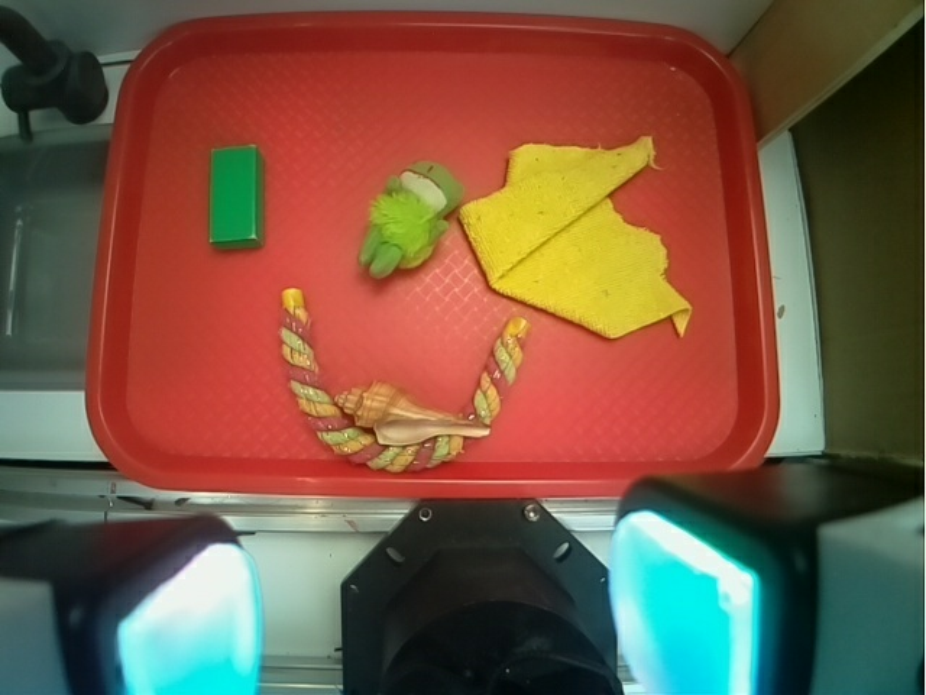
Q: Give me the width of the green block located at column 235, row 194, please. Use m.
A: ~0.033 m
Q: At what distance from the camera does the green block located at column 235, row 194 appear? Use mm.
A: ~288 mm
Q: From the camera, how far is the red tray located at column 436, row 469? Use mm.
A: ~280 mm
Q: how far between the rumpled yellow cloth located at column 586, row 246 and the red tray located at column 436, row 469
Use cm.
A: ~16.7 cm
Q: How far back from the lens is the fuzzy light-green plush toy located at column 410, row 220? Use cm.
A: ~27.3 cm
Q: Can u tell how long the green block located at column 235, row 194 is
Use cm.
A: ~6.4 cm
